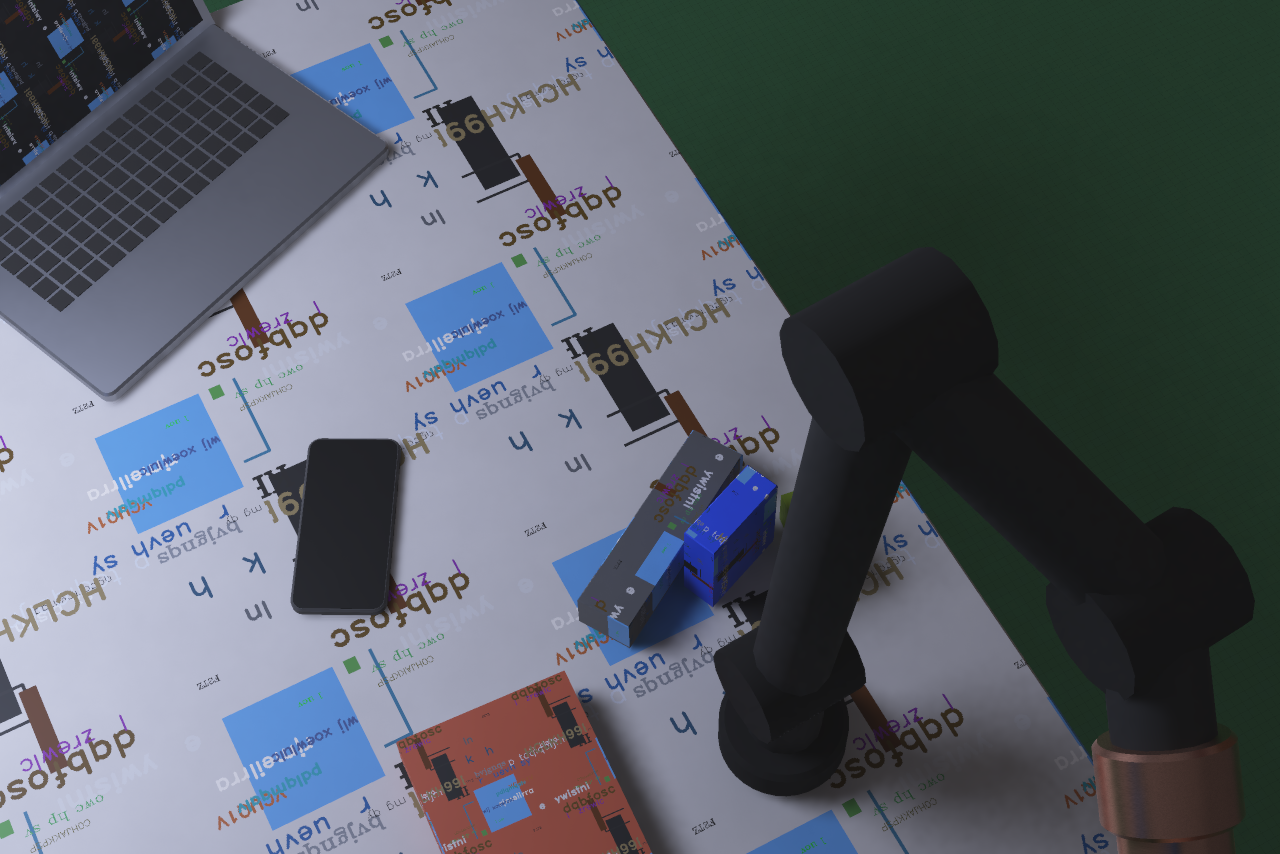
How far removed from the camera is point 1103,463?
2.601 meters

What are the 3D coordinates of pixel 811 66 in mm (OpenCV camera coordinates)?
(241, -507, 2936)

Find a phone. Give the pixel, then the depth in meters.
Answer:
[346, 527], 1.588 meters

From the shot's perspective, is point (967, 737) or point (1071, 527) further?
point (967, 737)

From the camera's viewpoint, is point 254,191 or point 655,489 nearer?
point 655,489

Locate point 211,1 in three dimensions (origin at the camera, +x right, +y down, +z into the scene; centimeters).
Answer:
(-62.0, -61.6, 301.8)

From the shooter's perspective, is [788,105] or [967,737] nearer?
[967,737]

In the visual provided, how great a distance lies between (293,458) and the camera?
1.630 m

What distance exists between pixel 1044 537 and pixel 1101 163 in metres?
1.926

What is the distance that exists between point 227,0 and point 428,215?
1409mm

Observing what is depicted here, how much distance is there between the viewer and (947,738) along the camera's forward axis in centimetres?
150.1

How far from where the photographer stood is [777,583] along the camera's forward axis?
123.5 centimetres

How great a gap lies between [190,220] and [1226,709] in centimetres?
136.2

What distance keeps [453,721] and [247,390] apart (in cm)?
34.9

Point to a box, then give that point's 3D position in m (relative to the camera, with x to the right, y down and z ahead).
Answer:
(656, 540), at (0.012, 0.084, 1.546)

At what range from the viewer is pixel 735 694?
1403 millimetres

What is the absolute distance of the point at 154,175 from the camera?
1.757 meters

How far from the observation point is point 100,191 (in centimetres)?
175.0

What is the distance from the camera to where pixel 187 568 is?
1.582 meters
